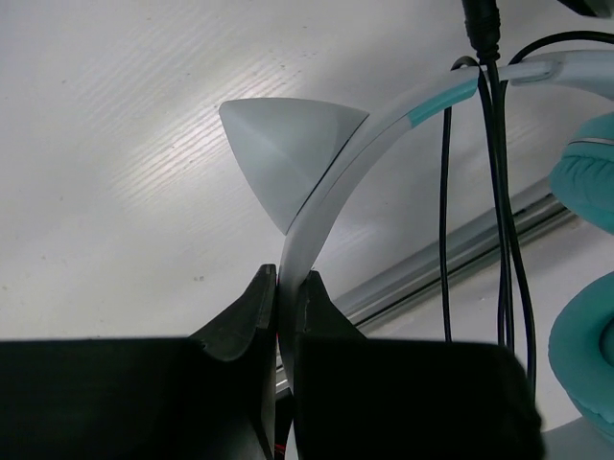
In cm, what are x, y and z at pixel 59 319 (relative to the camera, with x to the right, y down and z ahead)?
(-22.6, 7.9, 34.0)

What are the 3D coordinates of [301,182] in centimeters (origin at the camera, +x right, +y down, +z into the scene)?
(-0.2, -1.6, 11.7)

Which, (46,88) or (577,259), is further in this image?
(577,259)

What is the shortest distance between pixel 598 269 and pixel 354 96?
254 millimetres

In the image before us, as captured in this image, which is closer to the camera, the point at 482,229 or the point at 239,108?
the point at 239,108

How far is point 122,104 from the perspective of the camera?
27.5cm

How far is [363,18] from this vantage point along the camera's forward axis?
25.6 centimetres

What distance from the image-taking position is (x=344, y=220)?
12.14 inches

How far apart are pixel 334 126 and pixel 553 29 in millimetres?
240

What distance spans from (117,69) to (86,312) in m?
0.21

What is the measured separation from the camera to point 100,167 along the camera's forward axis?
0.956 feet

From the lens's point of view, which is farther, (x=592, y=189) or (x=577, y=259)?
(x=577, y=259)

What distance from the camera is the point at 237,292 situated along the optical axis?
332 millimetres

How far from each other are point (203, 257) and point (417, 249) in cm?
18.1

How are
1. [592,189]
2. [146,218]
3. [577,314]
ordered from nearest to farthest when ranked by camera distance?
[592,189] < [577,314] < [146,218]

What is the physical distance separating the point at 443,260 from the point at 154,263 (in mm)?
246

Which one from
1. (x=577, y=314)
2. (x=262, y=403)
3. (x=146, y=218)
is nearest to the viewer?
(x=262, y=403)

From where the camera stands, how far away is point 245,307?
99 millimetres

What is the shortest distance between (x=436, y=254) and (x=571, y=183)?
190mm

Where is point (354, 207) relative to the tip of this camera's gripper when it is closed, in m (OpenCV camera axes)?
(0.044, -0.038, 0.155)

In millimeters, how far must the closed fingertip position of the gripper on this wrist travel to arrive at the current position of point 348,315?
206

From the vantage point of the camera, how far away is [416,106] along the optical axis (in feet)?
0.35

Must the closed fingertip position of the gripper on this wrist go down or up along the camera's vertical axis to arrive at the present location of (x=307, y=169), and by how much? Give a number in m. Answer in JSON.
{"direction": "up", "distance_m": 0.036}

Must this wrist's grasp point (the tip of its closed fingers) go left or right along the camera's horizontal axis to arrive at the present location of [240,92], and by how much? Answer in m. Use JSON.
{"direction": "left", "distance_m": 0.042}

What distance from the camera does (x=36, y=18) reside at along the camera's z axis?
25.5 cm

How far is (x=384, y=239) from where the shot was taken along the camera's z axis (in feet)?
1.03

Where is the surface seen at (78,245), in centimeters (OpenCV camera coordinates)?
(-19.3, 1.0, 31.5)
